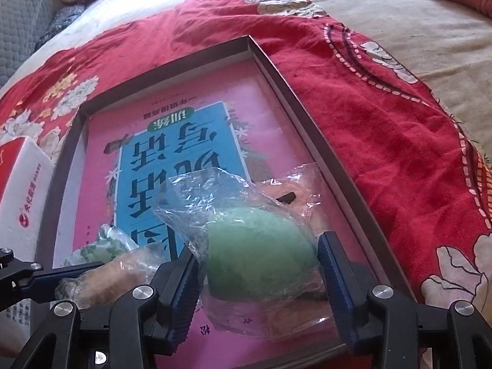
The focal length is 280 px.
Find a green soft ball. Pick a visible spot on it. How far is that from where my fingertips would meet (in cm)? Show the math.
Where the fingertips would meet: pixel (268, 242), depth ≈ 12.9 cm
Green soft ball: pixel (260, 252), depth ≈ 10.5 cm
Forward = object depth - fingertip depth = 10.5 - 12.9 = -2.4 cm
Right of the fingertips ≈ -0.3 cm
Down from the fingertips ≈ -0.3 cm
Distance = sqrt(forward^2 + right^2 + down^2) = sqrt((-2.4)^2 + (-0.3)^2 + (-0.3)^2) = 2.4 cm
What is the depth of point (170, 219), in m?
0.12
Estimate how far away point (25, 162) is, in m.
0.17
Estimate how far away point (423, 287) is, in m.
0.12
